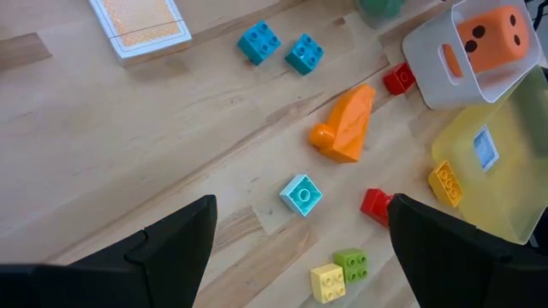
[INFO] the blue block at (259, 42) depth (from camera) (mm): 289
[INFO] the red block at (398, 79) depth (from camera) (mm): 370
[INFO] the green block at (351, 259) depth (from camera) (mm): 314
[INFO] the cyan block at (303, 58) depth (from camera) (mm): 310
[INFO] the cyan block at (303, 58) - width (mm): 31
